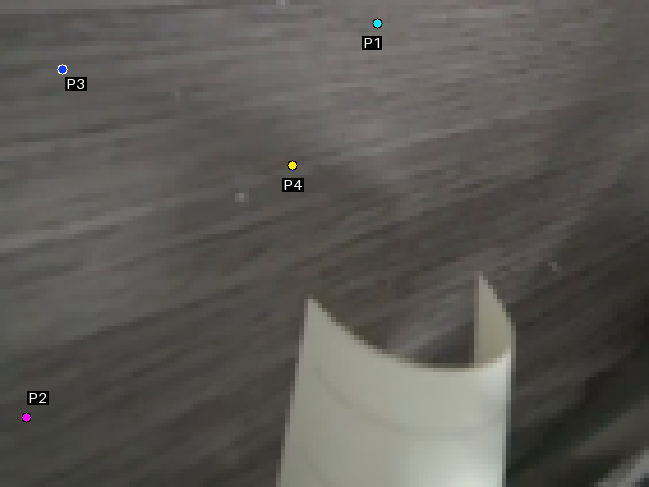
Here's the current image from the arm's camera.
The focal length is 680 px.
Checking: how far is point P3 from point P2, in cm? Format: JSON {"estimate_cm": 3.7}
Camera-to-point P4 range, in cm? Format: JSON {"estimate_cm": 9.6}
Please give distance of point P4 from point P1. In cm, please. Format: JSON {"estimate_cm": 2.4}
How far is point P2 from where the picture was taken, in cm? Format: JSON {"estimate_cm": 8.5}
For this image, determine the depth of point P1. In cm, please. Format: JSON {"estimate_cm": 9.9}
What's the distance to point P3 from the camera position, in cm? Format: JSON {"estimate_cm": 8.0}
